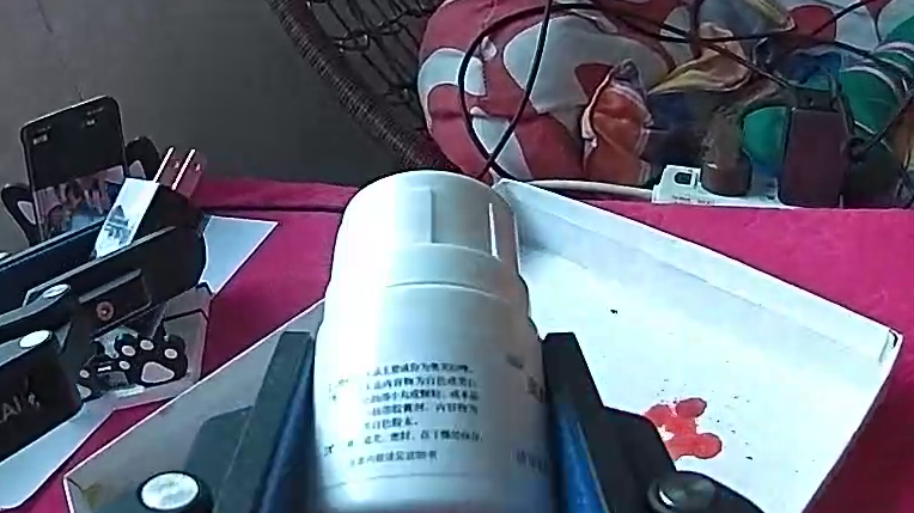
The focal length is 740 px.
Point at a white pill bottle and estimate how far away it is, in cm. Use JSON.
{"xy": [424, 380], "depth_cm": 9.6}
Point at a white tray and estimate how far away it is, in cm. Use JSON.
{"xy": [771, 333], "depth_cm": 29.6}
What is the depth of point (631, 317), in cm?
35.3
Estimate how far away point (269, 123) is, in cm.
78.1
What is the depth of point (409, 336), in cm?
10.1
